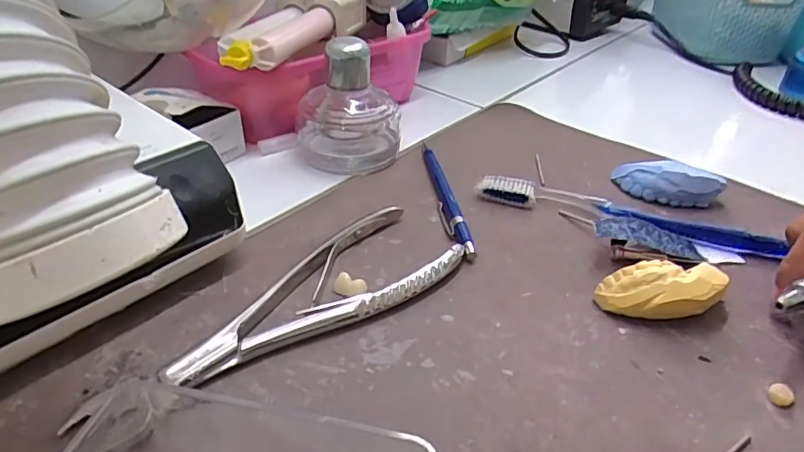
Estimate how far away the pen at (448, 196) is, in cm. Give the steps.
Edge pixels: (422, 148), (472, 262)
True span across the line of sight ≈ 8.0 cm
Span in the image = √((472 - 422)² + (262 - 148)²) = 124 px
Focal length ≈ 540 px
Depth = focal length × true span / span in the image = 540 × 8.0 / 124 = 34.8 cm
